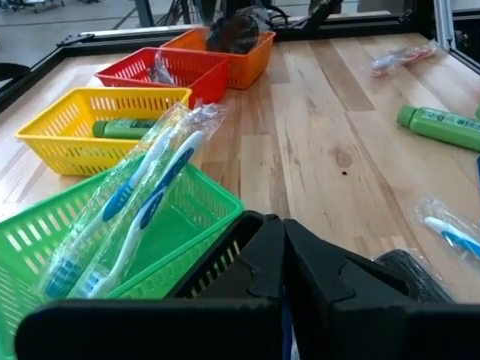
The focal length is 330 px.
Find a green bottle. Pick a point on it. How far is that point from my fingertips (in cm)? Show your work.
Where the fingertips would meet: at (281, 240), depth ≈ 11.0 cm
Green bottle: at (444, 126), depth ≈ 35.3 cm
Ahead = object depth - fingertip depth = 35.3 - 11.0 = 24.3 cm
Right of the fingertips ≈ 20.2 cm
Down from the fingertips ≈ -8.2 cm
Total distance = √(ahead² + right² + down²) = √(24.3² + 20.2² + (-8.2)²) = 32.6 cm
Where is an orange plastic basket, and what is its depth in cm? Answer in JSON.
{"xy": [246, 65], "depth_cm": 47.4}
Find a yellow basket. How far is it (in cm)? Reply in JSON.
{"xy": [77, 154], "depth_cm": 32.5}
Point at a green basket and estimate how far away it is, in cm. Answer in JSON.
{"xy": [11, 248], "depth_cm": 23.3}
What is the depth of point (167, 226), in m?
0.289
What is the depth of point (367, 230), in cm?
27.7
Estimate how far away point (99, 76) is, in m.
0.438
